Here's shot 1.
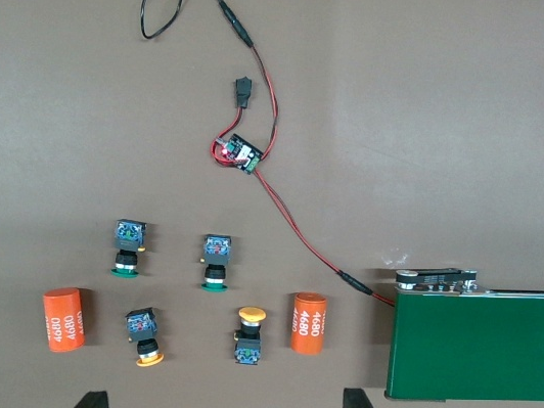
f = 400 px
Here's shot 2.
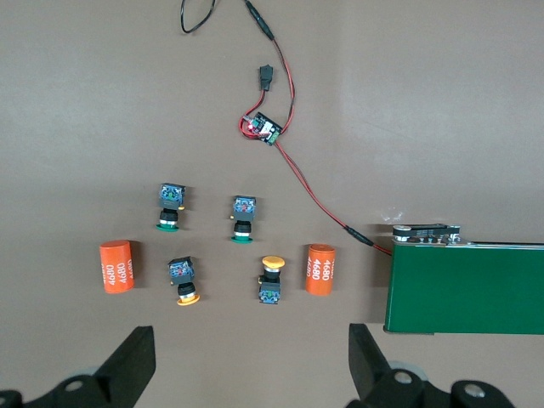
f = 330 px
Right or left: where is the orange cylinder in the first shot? Left
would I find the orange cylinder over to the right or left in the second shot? Left
